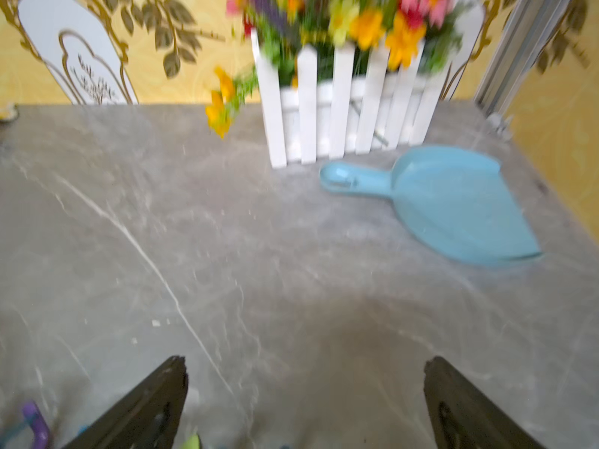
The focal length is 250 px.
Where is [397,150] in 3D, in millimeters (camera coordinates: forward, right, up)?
(328, 127, 89)

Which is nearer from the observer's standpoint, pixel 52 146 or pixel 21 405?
pixel 21 405

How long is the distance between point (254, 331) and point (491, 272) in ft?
0.681

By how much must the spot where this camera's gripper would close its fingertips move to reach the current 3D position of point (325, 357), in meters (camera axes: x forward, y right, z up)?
(0.088, 0.017, -0.039)

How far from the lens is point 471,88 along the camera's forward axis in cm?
43.4

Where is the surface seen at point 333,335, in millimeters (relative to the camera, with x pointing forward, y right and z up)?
(192, 26, -79)

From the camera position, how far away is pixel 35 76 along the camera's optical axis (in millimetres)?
431

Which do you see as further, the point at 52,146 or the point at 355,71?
the point at 52,146

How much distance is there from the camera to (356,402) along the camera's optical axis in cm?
16.6

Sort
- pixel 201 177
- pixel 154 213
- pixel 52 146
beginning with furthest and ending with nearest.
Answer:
pixel 52 146 → pixel 201 177 → pixel 154 213

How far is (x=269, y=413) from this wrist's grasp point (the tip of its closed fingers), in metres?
0.096

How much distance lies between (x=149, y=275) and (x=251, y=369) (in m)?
0.124

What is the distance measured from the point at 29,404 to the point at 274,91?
0.291m

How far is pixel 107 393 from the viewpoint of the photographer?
0.173m

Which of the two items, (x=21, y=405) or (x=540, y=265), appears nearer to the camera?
(x=21, y=405)

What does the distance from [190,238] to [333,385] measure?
0.178 m

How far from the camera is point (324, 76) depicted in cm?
25.4

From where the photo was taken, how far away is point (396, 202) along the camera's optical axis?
9.88 inches

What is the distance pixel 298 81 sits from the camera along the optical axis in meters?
0.244

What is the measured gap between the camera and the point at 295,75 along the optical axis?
0.789 ft

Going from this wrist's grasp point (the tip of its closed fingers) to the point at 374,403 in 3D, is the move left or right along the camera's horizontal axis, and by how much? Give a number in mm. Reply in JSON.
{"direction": "right", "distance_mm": 48}

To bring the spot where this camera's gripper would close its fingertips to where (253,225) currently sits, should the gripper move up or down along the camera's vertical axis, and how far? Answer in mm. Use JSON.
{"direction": "up", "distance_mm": 51}

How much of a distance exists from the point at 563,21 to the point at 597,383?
0.405 metres

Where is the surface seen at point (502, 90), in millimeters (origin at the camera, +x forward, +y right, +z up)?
(411, 330, 204)

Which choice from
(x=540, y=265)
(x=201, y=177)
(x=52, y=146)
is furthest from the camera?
(x=52, y=146)

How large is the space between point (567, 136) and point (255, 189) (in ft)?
1.298

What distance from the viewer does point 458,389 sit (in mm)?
76
